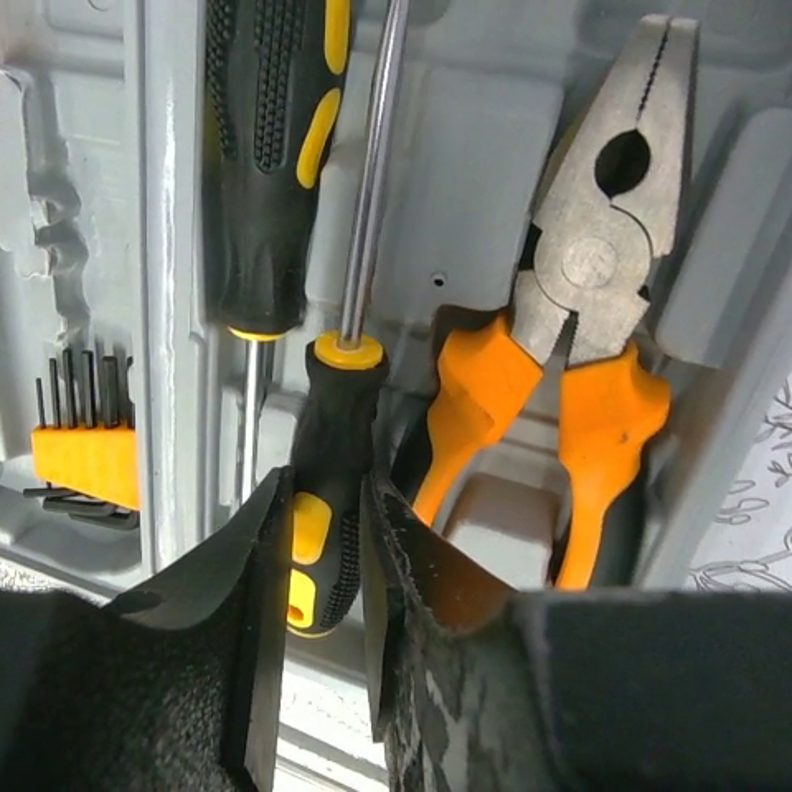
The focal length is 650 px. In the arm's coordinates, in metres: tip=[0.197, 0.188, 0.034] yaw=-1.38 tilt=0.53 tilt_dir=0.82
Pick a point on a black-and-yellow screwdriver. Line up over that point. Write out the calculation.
Black-and-yellow screwdriver: at (279, 53)
Where the gripper would land: (328, 484)
Error right in the picture: about -0.007 m
Error up in the picture: about 0.088 m
Picture right, in the arm's axes = (cos(yaw), sin(yaw)) = (cos(-1.38), sin(-1.38)) = (0.190, -0.982)
Picture up, in the arm's axes = (-sin(yaw), cos(yaw)) = (0.982, 0.190)
Move = error right * picture right + error up * picture up = -0.007 * (0.190, -0.982) + 0.088 * (0.982, 0.190) = (0.085, 0.024) m
New position = tip + move = (0.197, 0.188) + (0.085, 0.024) = (0.282, 0.212) m
Distance to move = sqrt(0.085^2 + 0.024^2) = 0.088 m
Lined up to begin with (within 0.02 m)? 0.088 >= 0.02, so no
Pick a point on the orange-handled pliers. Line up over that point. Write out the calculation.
Orange-handled pliers: at (609, 197)
Where the gripper would land: (328, 484)
Error right in the picture: about 0.050 m
Error up in the picture: about 0.066 m
Picture right, in the arm's axes = (cos(yaw), sin(yaw)) = (cos(-1.38), sin(-1.38)) = (0.190, -0.982)
Picture up, in the arm's axes = (-sin(yaw), cos(yaw)) = (0.982, 0.190)
Move = error right * picture right + error up * picture up = 0.050 * (0.190, -0.982) + 0.066 * (0.982, 0.190) = (0.074, -0.037) m
New position = tip + move = (0.197, 0.188) + (0.074, -0.037) = (0.271, 0.151) m
Distance to move = sqrt(0.074^2 + (-0.037)^2) = 0.083 m
Lined up to begin with (within 0.02 m)? 0.083 >= 0.02, so no
